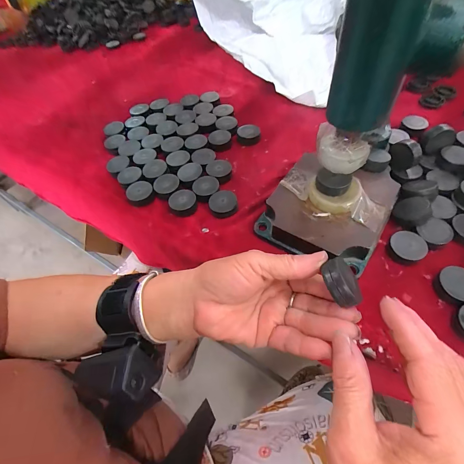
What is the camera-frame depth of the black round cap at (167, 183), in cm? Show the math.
Opposite edges: (153, 184), (179, 184)
Physical size across the line of sight ≈ 3.4 cm
Size in the image = 179 - 153 = 26 px
Focal length ≈ 270 px
Depth = focal length * physical size / size in the image = 270 * 3.4 / 26 = 35.3 cm
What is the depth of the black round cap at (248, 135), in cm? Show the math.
Opposite edges: (236, 134), (261, 134)
Physical size across the line of sight ≈ 3.6 cm
Size in the image = 261 - 236 = 25 px
Depth = focal length * physical size / size in the image = 270 * 3.6 / 25 = 38.9 cm
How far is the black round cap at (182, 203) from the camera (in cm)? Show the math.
Opposite edges: (167, 203), (197, 203)
Physical size across the line of sight ≈ 3.6 cm
Size in the image = 197 - 167 = 30 px
Depth = focal length * physical size / size in the image = 270 * 3.6 / 30 = 32.4 cm
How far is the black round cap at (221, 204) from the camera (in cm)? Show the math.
Opposite edges: (208, 204), (237, 204)
Physical size across the line of sight ≈ 3.5 cm
Size in the image = 237 - 208 = 29 px
Depth = focal length * physical size / size in the image = 270 * 3.5 / 29 = 32.6 cm
